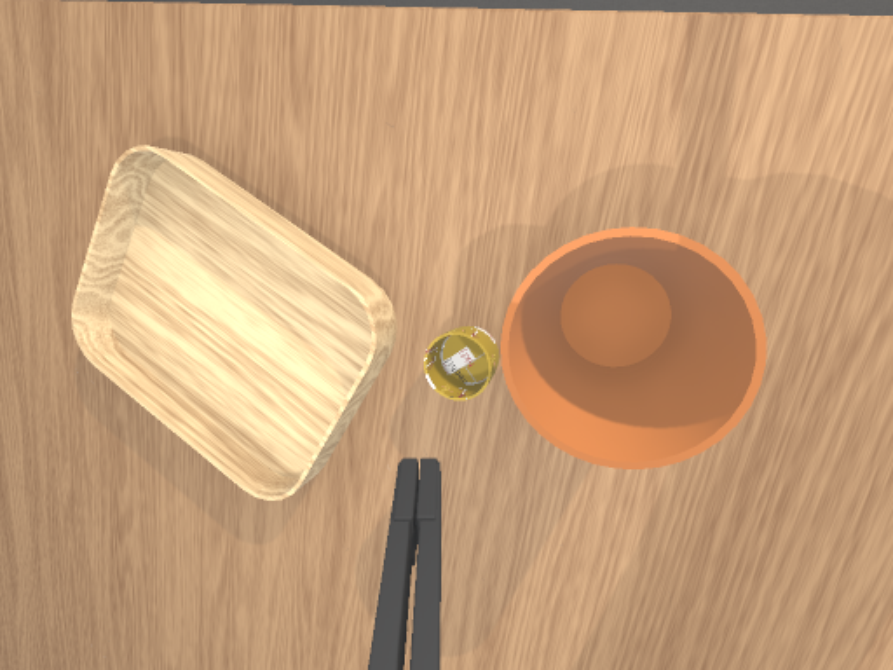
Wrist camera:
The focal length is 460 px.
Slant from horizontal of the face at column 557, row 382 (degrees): 82°
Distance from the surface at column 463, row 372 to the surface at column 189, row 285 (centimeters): 21.4 centimetres
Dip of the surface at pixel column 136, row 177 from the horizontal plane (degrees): 90°
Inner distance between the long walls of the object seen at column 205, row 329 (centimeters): 16.6 centimetres
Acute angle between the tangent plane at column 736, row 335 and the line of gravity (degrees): 8°
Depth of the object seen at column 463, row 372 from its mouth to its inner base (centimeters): 2.7 centimetres
